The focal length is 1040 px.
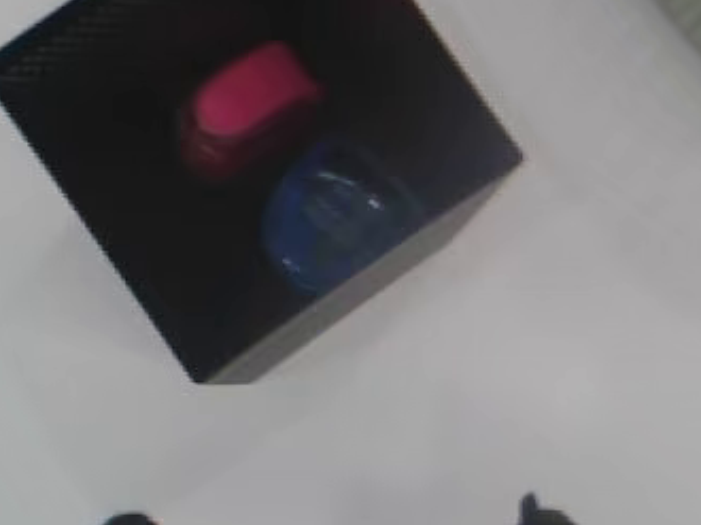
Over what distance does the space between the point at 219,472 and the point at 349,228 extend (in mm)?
77

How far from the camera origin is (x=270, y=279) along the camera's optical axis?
280 millimetres

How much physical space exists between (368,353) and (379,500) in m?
0.040

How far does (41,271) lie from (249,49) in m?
0.089

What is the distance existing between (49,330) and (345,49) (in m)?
0.117

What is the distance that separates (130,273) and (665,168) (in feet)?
0.567

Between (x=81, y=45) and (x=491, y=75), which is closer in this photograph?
(x=81, y=45)

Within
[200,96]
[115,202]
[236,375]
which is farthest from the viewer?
[200,96]

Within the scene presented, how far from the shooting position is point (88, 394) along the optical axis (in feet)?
0.939

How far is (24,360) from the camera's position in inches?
11.29

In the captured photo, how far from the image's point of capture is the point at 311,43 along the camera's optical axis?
9.97 inches

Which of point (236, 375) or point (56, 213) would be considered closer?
point (236, 375)

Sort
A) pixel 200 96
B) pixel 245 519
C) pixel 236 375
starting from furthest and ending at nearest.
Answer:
1. pixel 245 519
2. pixel 200 96
3. pixel 236 375

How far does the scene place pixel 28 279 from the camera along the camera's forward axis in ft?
0.948

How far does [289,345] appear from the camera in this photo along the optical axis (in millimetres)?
246

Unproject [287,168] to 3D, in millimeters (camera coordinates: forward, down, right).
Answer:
(283, -25, -17)

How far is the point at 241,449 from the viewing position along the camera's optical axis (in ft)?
0.938

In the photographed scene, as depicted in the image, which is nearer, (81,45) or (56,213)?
(81,45)

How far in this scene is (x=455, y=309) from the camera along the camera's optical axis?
0.957 feet

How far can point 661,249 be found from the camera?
11.62 inches

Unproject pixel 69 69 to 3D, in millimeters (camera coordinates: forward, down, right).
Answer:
(199, -36, -53)

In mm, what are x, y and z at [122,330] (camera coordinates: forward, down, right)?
(288, 19, -64)
